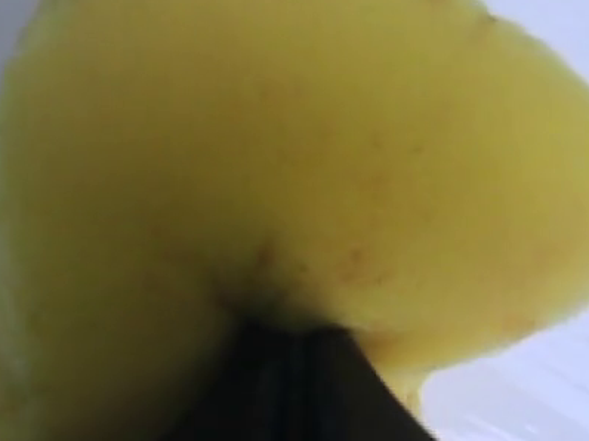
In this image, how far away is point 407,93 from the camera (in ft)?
0.447

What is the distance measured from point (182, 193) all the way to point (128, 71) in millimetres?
23

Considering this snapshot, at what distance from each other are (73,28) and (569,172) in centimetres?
10.1

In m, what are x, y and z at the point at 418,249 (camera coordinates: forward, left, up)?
(0.137, -0.023, -0.005)

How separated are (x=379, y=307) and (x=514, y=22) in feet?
0.215

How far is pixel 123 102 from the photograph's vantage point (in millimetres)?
124

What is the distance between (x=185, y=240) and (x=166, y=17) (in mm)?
39

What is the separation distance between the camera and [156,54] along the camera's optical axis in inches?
4.92

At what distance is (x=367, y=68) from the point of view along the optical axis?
134mm

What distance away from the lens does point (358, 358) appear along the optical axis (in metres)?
0.103

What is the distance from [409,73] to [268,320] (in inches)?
2.08

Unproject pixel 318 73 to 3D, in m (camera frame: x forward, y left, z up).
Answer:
(0.131, -0.004, 0.027)

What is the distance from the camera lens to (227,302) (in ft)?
0.411

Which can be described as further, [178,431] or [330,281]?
[330,281]

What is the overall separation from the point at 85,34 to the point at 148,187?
0.028m

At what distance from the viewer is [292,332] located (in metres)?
0.129

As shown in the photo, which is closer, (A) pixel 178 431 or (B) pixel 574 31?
(A) pixel 178 431

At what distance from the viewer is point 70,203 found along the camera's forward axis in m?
0.122

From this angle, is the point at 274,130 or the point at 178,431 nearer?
the point at 178,431

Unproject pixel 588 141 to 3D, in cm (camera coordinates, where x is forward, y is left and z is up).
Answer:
(15.5, -6.2, 1.7)

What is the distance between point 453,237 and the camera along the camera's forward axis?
0.140 metres
